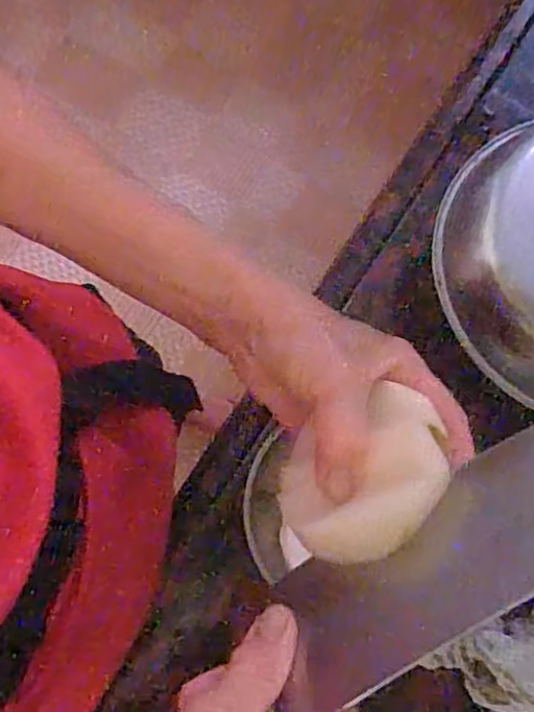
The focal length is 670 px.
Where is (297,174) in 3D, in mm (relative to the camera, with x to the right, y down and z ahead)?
(24, -141, 524)

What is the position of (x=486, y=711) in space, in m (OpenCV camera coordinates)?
(0.141, 0.228, 0.416)

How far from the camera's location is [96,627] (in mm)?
311

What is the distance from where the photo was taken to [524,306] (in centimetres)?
38.1

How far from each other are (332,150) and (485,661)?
1.254 ft

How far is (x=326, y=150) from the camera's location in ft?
1.73

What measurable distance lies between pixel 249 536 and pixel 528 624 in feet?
0.68

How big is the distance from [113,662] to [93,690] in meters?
0.01

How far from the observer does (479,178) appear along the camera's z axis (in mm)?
429

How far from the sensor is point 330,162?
525 millimetres

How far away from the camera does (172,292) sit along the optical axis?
316 millimetres

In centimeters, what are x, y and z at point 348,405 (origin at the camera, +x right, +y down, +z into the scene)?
(3.4, 2.1, 27.6)

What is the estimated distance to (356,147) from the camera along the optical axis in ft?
1.72

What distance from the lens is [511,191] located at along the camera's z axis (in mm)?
406

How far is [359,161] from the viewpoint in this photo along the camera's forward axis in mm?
525
